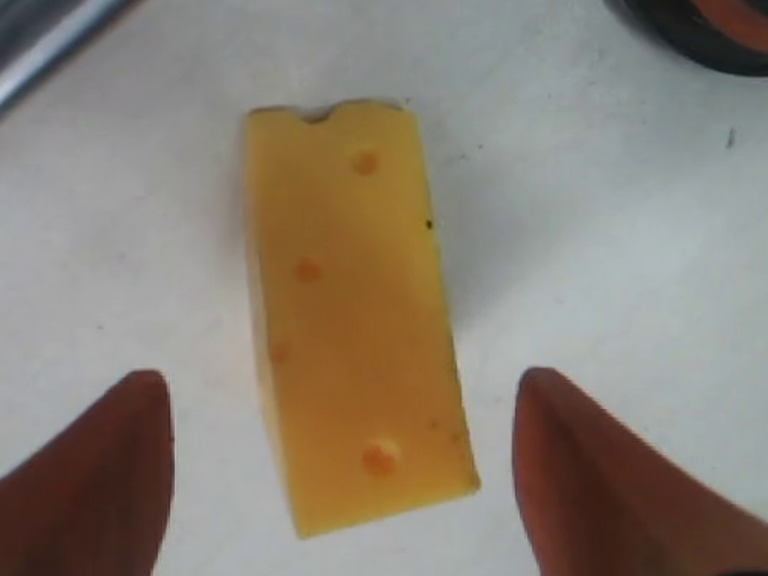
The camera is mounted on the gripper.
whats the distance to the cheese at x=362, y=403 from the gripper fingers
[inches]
0.2 in

